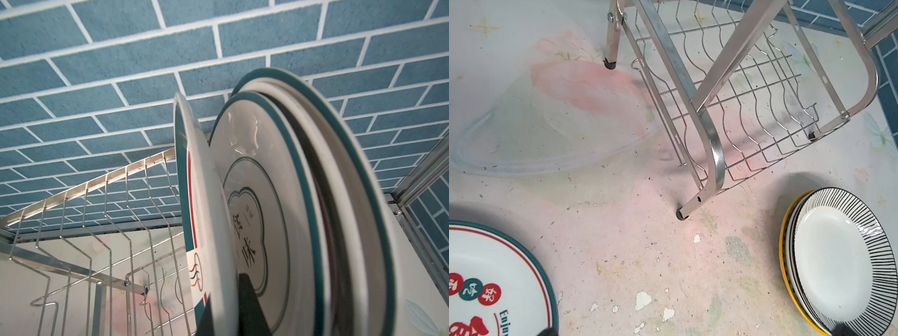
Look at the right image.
Would you say the yellow-edged plate at [782, 251] is left or right of the gripper?
Answer:
right
10 centimeters forward along the gripper axis — would that still leave it short of the yellow-edged plate at [782, 251]? Reply YES or NO.
Answer:
YES
